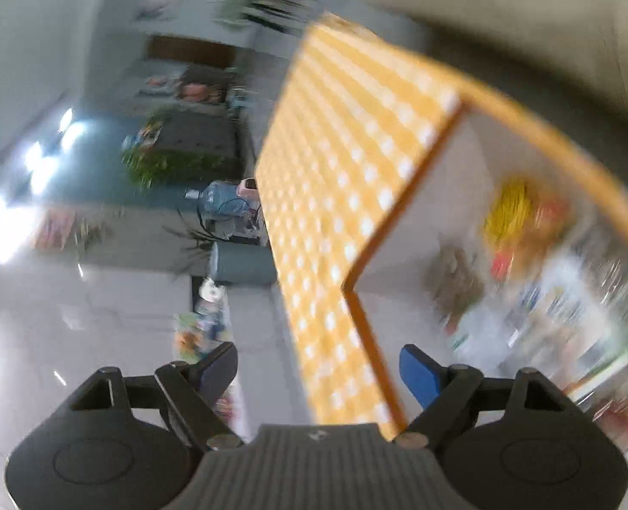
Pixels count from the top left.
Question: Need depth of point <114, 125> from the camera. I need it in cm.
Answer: 321 centimetres.

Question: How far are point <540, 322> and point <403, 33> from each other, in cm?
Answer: 127 centimetres.

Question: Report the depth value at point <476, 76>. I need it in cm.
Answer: 74 centimetres.

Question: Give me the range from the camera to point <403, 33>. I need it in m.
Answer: 1.04 metres.

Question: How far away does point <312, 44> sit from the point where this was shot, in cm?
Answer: 77 centimetres.

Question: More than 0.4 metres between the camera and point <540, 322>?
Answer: No.

